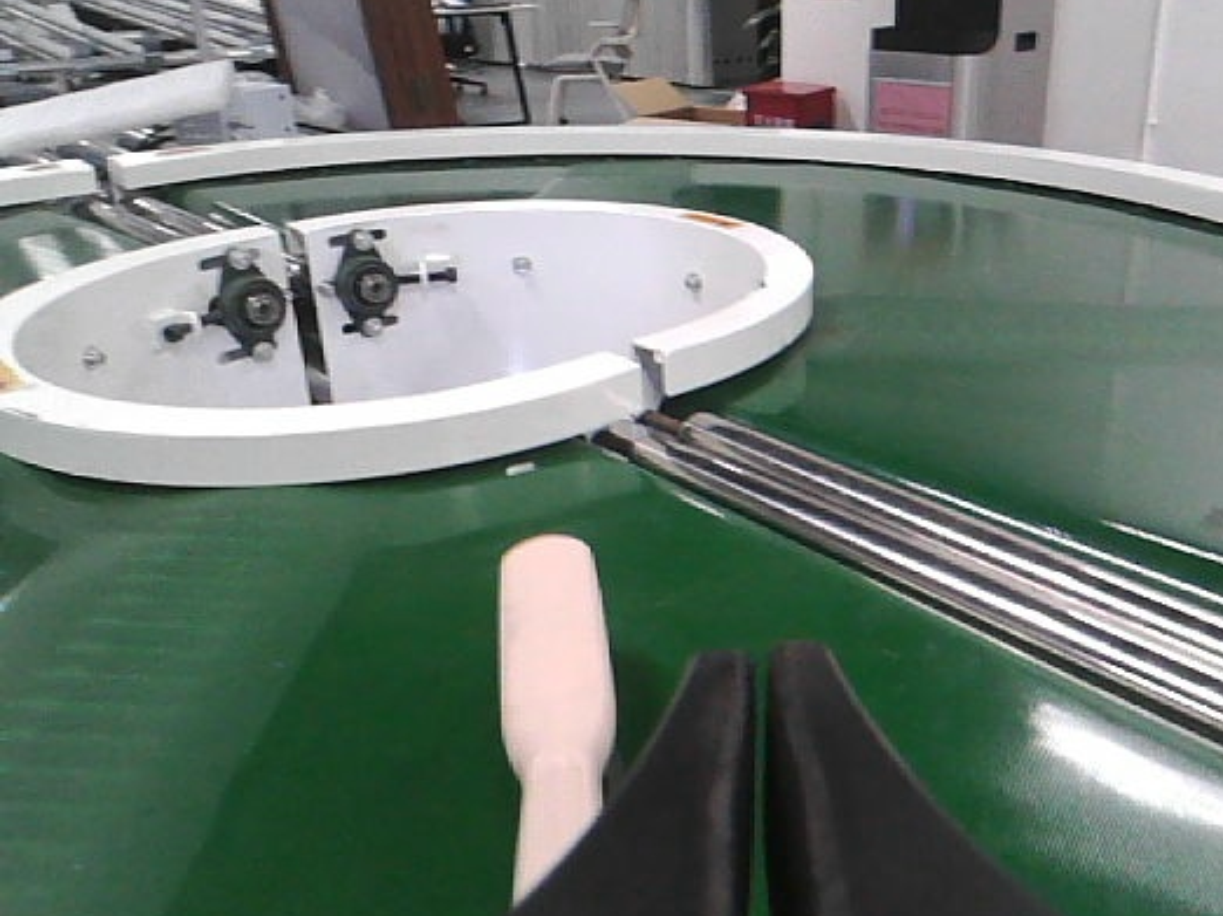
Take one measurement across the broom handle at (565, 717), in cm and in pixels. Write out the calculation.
True size ≈ 3.8 cm
Edges: (502, 720), (615, 716)
Size in the image = √((615 - 502)² + (720 - 716)²) = 113 px
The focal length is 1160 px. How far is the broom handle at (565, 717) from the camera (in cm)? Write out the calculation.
Distance from the camera = focal length × true size / size in the image = 1160 × 3.8 / 113 = 39.0 cm
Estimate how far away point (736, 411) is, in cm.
77.8
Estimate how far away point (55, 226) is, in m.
1.30
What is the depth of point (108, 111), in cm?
180.6
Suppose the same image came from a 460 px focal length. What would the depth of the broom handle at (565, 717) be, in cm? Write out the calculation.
Distance from the camera = focal length × true size / size in the image = 460 × 3.8 / 113 = 15.5 cm
